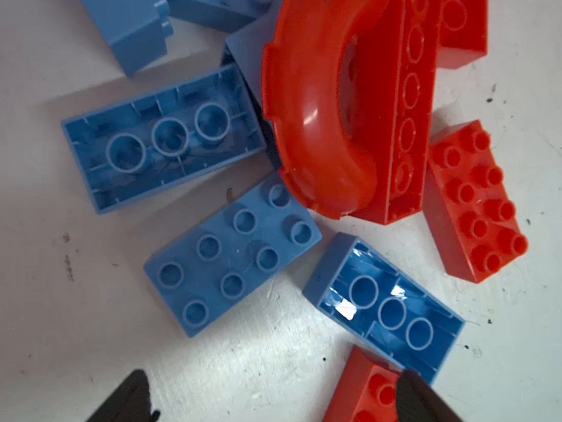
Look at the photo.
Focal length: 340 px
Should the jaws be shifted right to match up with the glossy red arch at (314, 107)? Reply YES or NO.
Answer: YES.
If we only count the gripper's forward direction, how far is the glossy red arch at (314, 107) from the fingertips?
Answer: Roughly 4.9cm ahead of the tips.
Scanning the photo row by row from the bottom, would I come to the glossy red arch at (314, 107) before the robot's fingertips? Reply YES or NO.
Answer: NO.
